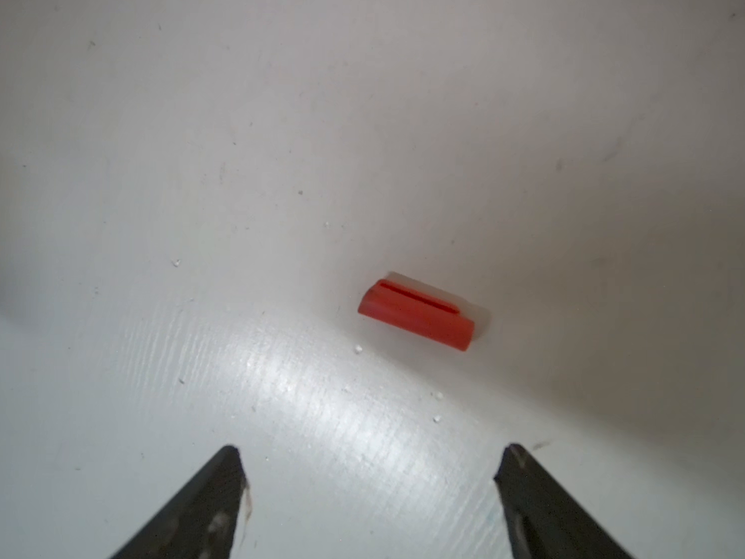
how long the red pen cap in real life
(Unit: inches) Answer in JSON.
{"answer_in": 1.6}
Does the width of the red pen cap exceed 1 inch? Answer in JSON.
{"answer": false}
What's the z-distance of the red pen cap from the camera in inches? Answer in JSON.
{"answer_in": 5.0}
